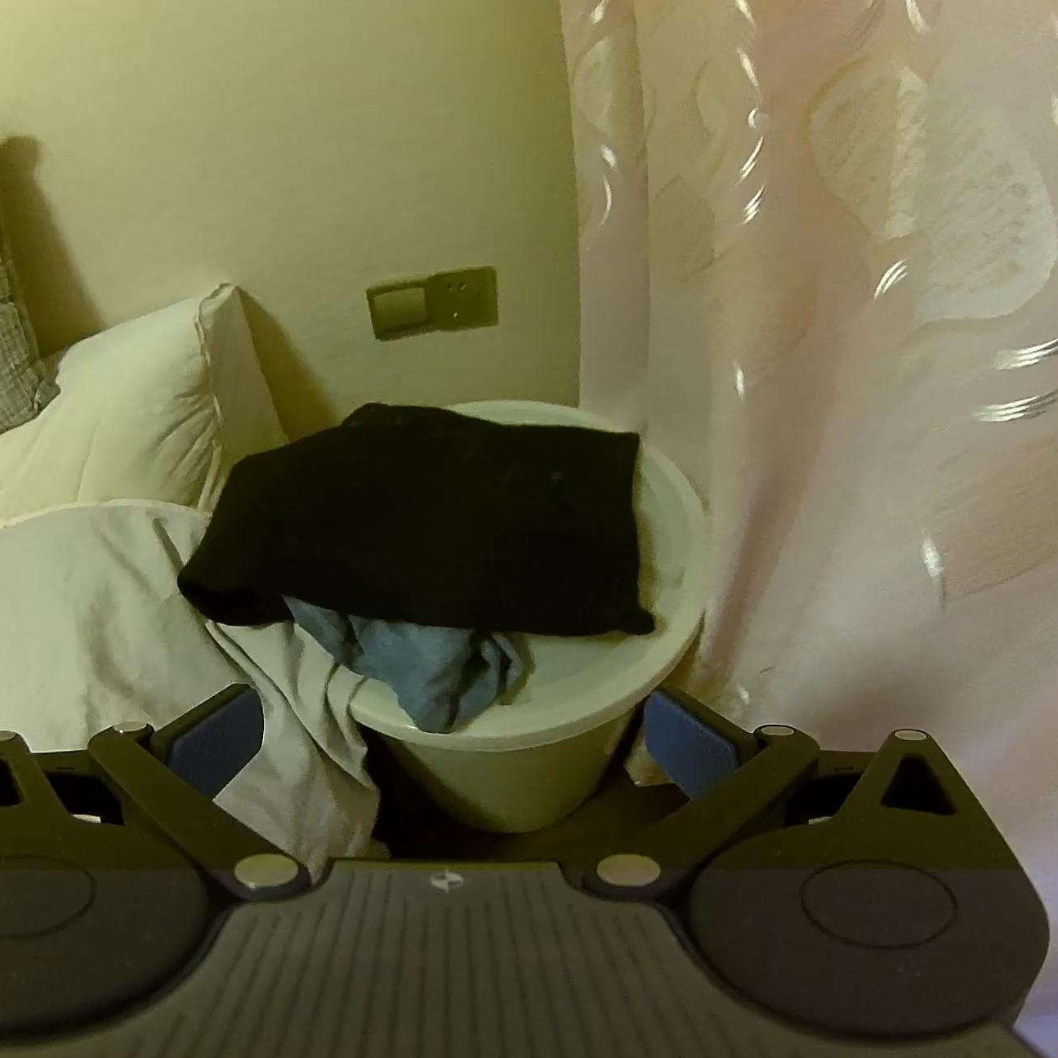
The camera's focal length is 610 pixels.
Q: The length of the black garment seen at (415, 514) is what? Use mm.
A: 396 mm.
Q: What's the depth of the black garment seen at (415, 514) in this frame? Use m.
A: 0.521 m.
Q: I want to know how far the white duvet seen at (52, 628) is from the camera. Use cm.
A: 48.9 cm.
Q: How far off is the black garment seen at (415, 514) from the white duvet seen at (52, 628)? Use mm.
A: 367 mm.
